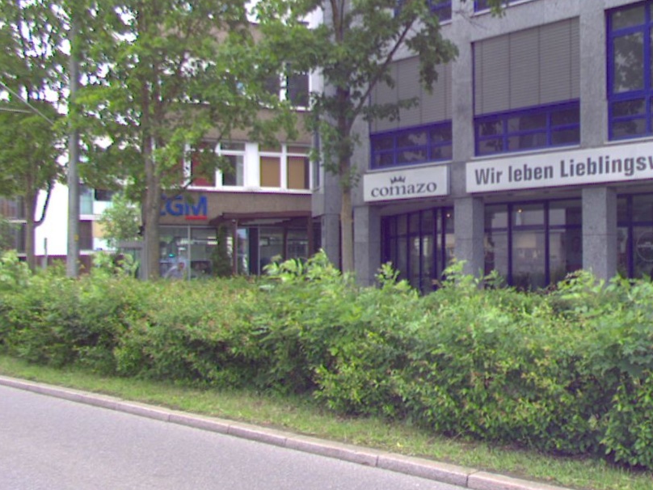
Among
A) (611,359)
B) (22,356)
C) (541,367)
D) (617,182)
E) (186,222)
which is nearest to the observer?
(611,359)

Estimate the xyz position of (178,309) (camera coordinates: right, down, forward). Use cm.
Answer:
(-167, 73, 979)

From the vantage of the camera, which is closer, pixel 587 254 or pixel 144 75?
pixel 587 254

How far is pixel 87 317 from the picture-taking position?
38.1 ft

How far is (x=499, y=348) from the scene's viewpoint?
6.48 m

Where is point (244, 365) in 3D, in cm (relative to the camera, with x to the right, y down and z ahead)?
(-89, 133, 952)

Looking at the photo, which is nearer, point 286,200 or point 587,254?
point 587,254

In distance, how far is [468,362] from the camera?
20.7 ft

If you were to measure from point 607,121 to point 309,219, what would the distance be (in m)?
13.5

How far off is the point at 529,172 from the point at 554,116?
1331mm

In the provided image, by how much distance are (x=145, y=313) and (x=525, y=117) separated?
10.7 meters

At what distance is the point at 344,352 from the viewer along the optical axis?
7.77 m

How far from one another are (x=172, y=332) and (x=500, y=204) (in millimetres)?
13946

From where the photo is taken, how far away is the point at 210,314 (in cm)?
995

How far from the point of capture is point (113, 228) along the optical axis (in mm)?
60834

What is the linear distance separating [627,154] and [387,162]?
7.50 m

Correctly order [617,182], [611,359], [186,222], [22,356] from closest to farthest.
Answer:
[611,359], [22,356], [617,182], [186,222]

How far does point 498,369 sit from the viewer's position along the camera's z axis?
6343mm

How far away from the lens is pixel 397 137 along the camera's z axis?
70.3 feet

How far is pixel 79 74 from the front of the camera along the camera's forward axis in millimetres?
26075

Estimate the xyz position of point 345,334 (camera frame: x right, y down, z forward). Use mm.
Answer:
(206, 836, 7857)

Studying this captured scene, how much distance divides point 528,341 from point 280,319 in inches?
133

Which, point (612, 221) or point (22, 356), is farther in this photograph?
point (612, 221)
